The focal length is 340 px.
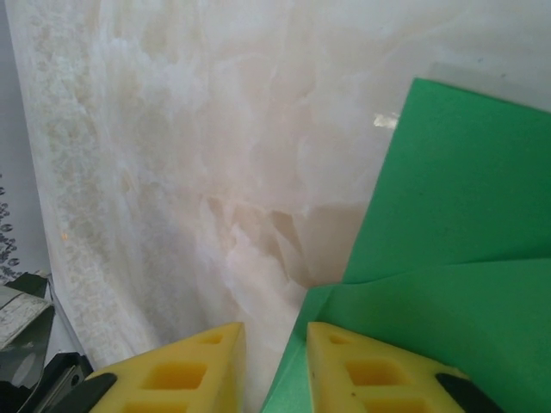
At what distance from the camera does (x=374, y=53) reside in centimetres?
6.9

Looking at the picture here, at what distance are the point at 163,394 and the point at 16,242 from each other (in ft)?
1.930

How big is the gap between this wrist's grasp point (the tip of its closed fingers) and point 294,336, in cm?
0.9

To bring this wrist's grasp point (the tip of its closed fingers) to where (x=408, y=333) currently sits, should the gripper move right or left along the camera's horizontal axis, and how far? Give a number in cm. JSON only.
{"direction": "right", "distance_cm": 2.7}

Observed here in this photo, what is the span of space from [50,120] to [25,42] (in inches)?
3.81

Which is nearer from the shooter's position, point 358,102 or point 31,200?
point 358,102

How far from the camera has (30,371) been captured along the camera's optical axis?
11.1 centimetres

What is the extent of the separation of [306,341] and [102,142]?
0.187 m

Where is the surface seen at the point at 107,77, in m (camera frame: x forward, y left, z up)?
(0.185, 0.093, 0.074)

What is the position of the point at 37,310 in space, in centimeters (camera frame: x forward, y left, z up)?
(9.8, 7.0, -2.9)

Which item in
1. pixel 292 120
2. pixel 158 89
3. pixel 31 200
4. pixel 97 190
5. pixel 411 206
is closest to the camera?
pixel 411 206

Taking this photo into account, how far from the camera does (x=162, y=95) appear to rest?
140mm

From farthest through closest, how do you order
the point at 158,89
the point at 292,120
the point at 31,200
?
the point at 31,200, the point at 158,89, the point at 292,120

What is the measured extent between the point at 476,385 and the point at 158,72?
0.146 m

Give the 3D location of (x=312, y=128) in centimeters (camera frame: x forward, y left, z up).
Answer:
(8.4, -0.9, 2.0)

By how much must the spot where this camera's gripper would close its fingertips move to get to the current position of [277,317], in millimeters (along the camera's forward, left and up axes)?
(16, 0, 1)

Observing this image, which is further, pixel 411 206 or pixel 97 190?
pixel 97 190

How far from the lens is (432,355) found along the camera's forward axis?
0.067 metres

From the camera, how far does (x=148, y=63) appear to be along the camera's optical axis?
0.145 m

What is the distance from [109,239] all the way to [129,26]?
5.68 inches

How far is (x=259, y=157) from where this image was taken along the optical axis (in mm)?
101

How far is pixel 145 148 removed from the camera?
0.163 m

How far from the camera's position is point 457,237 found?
0.197 feet

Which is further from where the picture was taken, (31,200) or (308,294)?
(31,200)

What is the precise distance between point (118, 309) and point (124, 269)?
49 mm

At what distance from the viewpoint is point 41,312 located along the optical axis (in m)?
0.098

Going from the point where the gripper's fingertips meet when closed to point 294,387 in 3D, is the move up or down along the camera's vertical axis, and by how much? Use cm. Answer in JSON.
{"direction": "down", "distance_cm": 1.8}
